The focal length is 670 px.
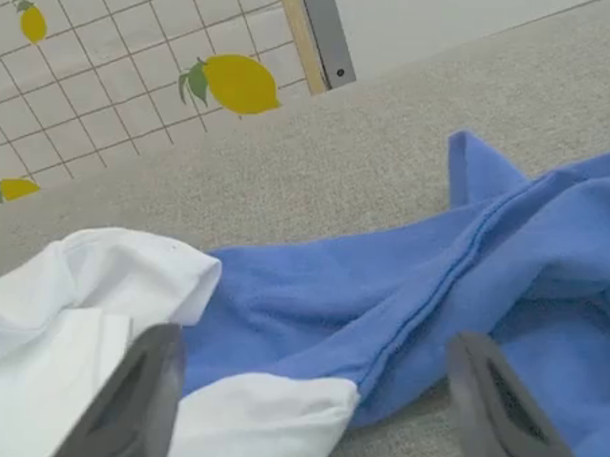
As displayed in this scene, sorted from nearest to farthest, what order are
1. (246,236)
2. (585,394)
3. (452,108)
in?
(585,394) < (246,236) < (452,108)

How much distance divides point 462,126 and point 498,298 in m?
0.143

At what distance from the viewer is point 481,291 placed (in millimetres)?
154

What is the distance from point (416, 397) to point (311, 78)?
2.364 feet

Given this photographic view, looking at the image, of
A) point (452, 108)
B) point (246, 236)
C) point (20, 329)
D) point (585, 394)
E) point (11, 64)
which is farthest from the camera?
point (11, 64)

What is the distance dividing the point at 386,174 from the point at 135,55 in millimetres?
631

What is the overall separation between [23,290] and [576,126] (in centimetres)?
20.5

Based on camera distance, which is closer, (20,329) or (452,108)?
(20,329)

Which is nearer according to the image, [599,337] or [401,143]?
[599,337]

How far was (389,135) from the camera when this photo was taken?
294 millimetres

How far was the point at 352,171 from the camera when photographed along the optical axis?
0.273 meters

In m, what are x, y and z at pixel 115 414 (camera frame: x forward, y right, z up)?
(0.085, -0.025, -0.024)

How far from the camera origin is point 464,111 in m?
0.293

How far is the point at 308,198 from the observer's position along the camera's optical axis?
0.865 ft

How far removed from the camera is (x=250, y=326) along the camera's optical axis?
7.69 inches

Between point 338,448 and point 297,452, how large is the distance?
2.3 centimetres

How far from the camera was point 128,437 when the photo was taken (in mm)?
79

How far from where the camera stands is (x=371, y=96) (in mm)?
337

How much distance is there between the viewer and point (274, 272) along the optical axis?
20.4 cm

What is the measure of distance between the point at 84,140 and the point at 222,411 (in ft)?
2.563

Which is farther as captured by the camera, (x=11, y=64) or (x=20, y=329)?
(x=11, y=64)

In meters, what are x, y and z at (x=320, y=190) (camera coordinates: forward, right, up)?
(0.267, 0.006, 0.015)

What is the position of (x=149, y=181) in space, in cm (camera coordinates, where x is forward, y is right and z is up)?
(32.8, -7.6, 2.3)
